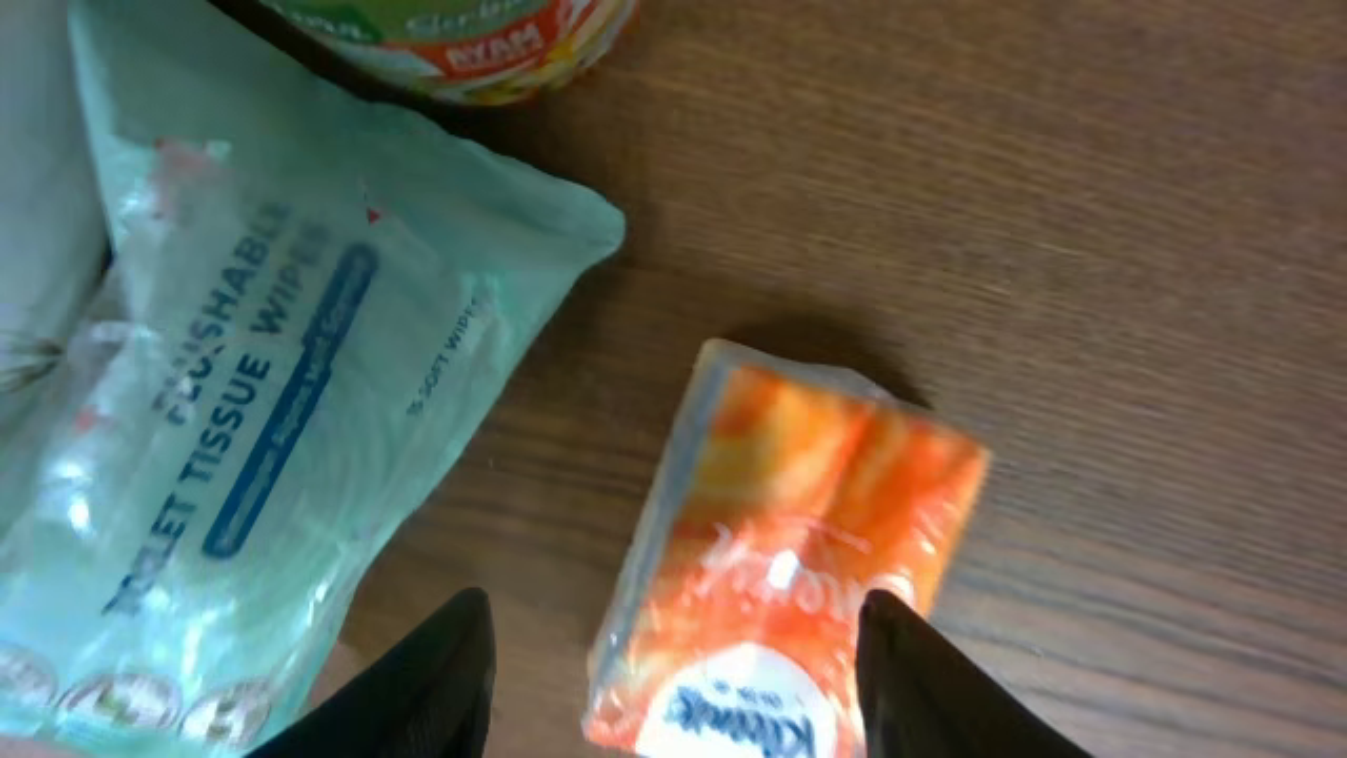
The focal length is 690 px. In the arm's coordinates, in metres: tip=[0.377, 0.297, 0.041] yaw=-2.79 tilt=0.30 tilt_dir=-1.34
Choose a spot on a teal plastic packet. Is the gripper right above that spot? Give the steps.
Teal plastic packet: pixel (352, 255)
Going straight down, the gripper lands at: (663, 577)
Offset right in the picture ≈ -0.045 m
Offset up in the picture ≈ 0.051 m
Picture right, in the arm's axes = (cos(yaw), sin(yaw)) = (cos(-2.79), sin(-2.79)) = (-0.939, -0.344)
Picture up, in the arm's axes = (-sin(yaw), cos(yaw)) = (0.344, -0.939)
Move = offset right * picture right + offset up * picture up = -0.045 * (-0.939, -0.344) + 0.051 * (0.344, -0.939) = (0.060, -0.032) m
Goal = tip + move = (0.377, 0.297) + (0.060, -0.032) = (0.437, 0.265) m
Length of the move = sqrt(0.060^2 + (-0.032)^2) = 0.068 m
Lined up (within 0.02 m)? 0.068 >= 0.02, so no
